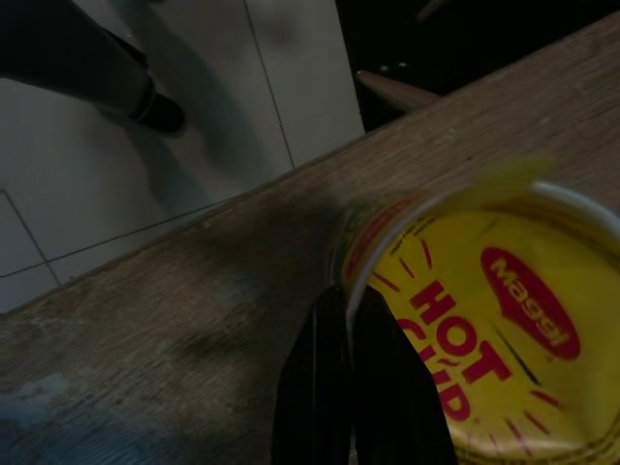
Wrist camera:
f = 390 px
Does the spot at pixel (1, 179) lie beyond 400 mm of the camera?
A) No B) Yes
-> B) Yes
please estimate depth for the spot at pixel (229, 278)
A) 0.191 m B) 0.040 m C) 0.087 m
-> A) 0.191 m
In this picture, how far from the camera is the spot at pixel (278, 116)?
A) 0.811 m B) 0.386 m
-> A) 0.811 m
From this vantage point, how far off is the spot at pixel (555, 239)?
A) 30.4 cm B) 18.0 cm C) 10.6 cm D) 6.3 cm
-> C) 10.6 cm
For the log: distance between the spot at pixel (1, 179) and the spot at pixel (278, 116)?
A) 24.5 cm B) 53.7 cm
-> B) 53.7 cm
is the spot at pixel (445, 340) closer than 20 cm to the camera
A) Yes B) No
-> A) Yes
